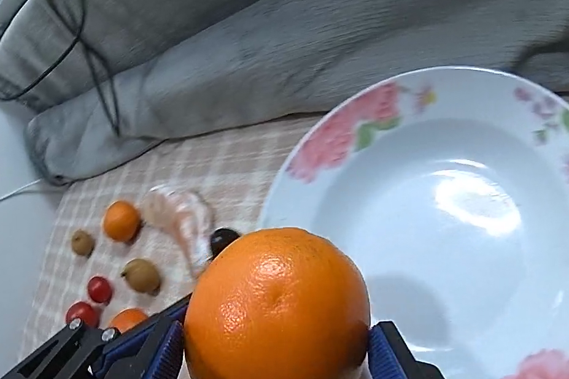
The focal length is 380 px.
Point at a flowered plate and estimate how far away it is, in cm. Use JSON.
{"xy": [477, 204], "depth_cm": 16.3}
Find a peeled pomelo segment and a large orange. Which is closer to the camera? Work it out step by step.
Peeled pomelo segment: at (170, 210), depth ~ 27.4 cm
Large orange: at (276, 320), depth ~ 10.2 cm
Depths: 10.2 < 27.4
Closer: large orange
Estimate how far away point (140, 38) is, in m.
0.293
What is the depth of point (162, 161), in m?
0.352
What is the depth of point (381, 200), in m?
0.196
